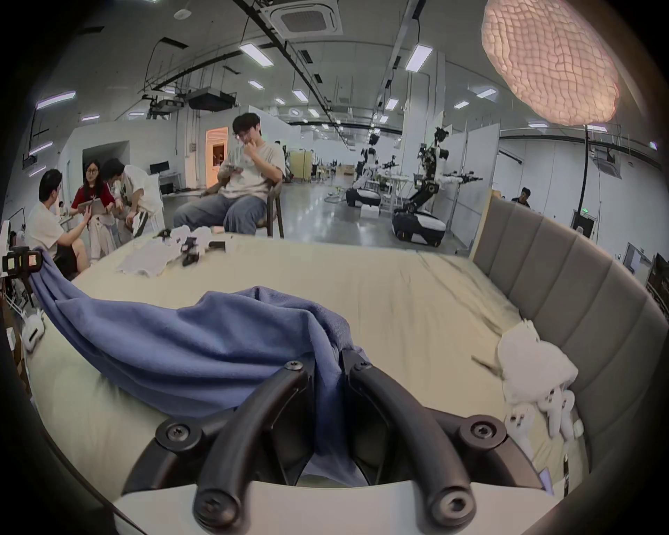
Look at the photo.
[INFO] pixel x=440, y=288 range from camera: 62cm
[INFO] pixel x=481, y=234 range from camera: 78cm
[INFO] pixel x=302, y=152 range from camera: 600cm
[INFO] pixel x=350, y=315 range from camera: 49cm
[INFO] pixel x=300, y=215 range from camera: 312cm
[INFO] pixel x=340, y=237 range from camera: 235cm
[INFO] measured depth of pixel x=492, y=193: 69cm
